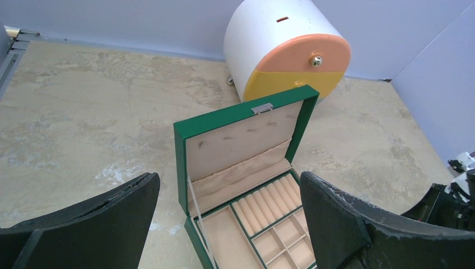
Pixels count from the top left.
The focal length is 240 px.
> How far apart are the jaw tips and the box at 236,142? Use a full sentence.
The distance separating the box at 236,142 from the fingertips is 21.1cm.
